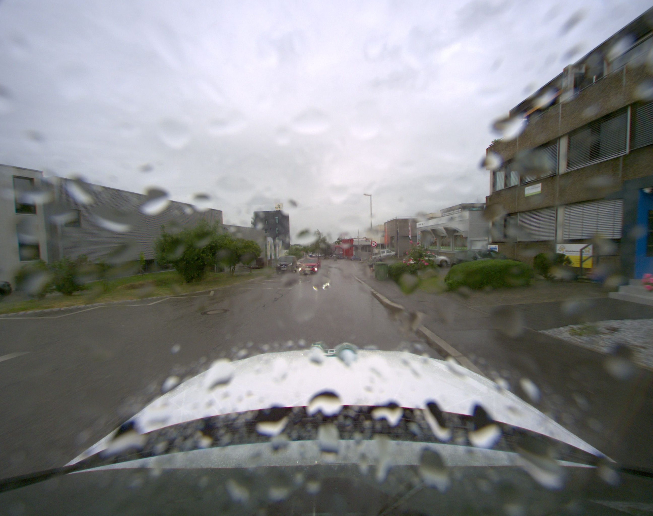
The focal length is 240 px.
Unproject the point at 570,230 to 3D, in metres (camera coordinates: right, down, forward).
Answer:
(11.08, -1.18, 11.31)

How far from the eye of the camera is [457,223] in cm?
2607

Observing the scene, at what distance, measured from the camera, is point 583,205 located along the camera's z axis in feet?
35.0

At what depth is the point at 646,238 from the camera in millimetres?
6305

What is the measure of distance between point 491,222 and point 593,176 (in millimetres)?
6739

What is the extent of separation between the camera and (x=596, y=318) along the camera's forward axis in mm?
4462

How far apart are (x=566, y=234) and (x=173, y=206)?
115ft

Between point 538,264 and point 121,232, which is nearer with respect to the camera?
point 538,264

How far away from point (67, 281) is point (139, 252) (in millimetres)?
17172

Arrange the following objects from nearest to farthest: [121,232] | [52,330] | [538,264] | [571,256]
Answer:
[52,330] → [538,264] → [571,256] → [121,232]

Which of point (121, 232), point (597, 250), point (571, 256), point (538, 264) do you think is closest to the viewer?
point (597, 250)

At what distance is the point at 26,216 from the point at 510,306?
97.1ft

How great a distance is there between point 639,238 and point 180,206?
36.3 metres

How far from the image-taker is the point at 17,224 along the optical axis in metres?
17.6

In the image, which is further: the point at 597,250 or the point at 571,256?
the point at 571,256

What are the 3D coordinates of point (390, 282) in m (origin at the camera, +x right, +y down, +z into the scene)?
(3.17, 1.35, 13.01)

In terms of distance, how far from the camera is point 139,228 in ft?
82.3

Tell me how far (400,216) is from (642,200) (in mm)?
45006

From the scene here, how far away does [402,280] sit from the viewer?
43.1 feet

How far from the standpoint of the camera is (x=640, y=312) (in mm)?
5182

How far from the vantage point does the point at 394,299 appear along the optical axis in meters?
7.92

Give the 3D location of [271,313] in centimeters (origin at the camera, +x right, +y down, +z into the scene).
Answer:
(-169, 159, 697)

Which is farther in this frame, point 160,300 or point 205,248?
point 205,248
